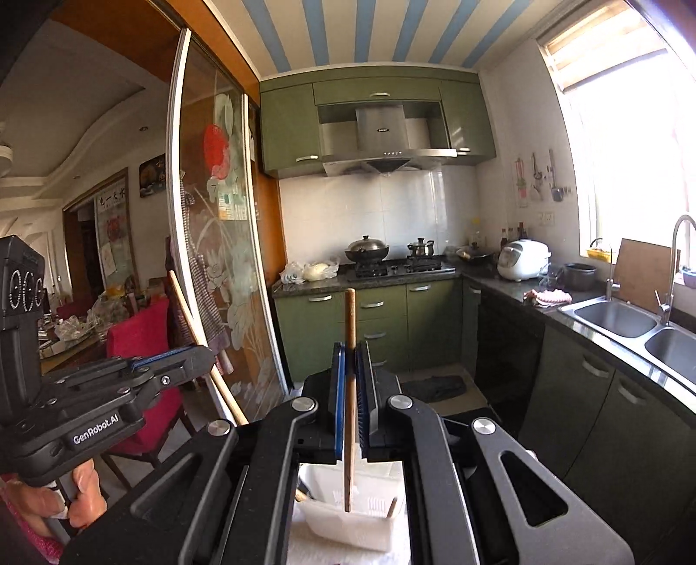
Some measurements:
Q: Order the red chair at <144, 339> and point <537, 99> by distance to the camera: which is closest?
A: red chair at <144, 339>
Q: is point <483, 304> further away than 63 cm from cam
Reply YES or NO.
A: YES
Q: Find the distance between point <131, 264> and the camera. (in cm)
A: 224.6
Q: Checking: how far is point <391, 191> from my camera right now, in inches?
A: 82.5
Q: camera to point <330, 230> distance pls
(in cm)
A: 216.4
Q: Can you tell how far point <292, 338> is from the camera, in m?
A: 1.805
